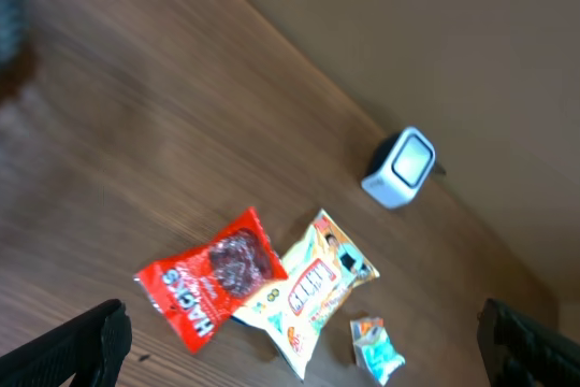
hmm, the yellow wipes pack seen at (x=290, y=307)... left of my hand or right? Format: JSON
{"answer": "left"}
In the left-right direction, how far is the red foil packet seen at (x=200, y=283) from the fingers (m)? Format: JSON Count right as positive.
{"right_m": -0.124}
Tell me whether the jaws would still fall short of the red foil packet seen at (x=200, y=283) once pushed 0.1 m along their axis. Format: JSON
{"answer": true}
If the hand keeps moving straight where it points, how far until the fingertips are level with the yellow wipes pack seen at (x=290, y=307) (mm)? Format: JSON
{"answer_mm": 292}
